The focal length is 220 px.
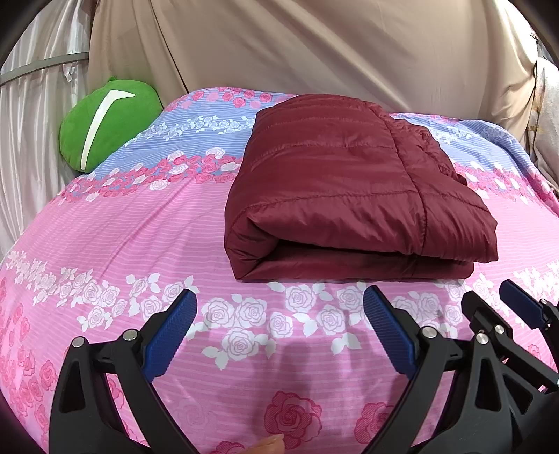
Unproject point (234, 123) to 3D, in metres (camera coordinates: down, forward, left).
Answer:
(-0.266, 0.497, 0.110)

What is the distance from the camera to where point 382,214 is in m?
0.130

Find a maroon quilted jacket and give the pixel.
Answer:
[349, 188]

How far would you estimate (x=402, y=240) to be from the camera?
5.12 inches

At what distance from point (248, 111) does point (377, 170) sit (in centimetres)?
48.5

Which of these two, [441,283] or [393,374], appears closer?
[393,374]

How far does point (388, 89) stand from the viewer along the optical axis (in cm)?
46.5

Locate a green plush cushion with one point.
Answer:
[104, 122]

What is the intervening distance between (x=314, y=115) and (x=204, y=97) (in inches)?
17.80

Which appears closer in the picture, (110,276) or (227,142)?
(110,276)

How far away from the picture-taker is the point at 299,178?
0.148 metres

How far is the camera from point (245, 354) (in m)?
0.129

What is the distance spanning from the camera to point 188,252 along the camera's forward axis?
205 mm

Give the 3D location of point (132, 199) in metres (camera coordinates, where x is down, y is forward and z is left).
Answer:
(-0.049, 0.299, 0.244)

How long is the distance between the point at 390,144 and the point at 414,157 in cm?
2.8

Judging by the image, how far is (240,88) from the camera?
0.530 m

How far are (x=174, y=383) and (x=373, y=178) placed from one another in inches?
8.05

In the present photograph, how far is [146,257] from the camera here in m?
0.199

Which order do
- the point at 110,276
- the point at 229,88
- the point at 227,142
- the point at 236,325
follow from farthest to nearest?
the point at 229,88 → the point at 227,142 → the point at 110,276 → the point at 236,325
